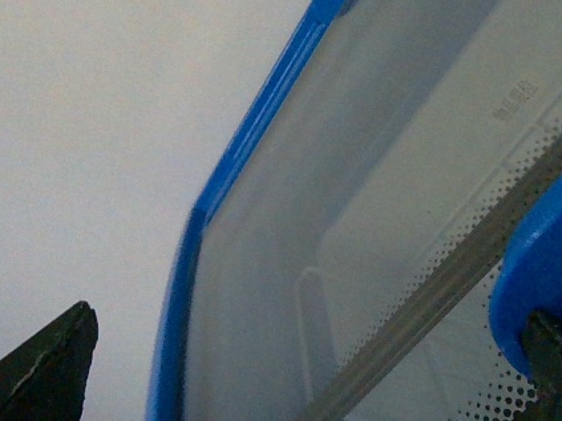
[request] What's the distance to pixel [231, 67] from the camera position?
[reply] 18.8 inches
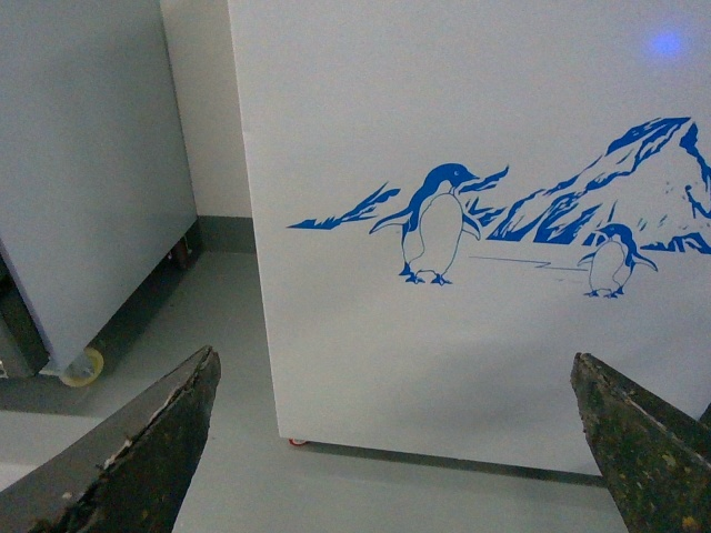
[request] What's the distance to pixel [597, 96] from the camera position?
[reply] 13.4 inches
